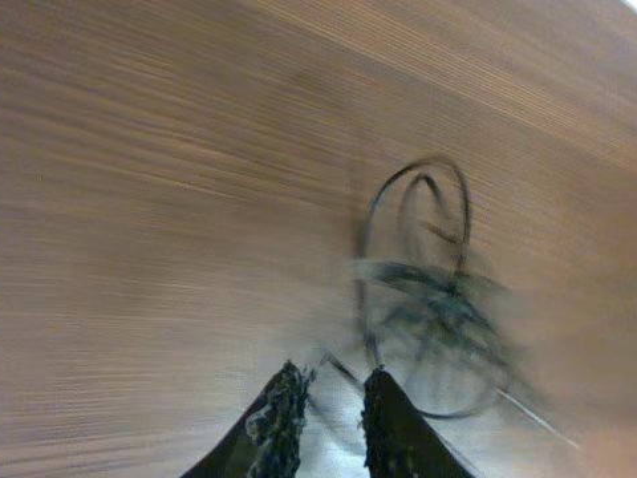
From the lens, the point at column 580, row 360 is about 38.4 cm away.
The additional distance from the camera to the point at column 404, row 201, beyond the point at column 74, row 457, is 6.6 cm.
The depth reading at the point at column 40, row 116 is 20.8 cm.
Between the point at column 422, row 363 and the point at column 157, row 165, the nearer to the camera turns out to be the point at column 157, row 165.
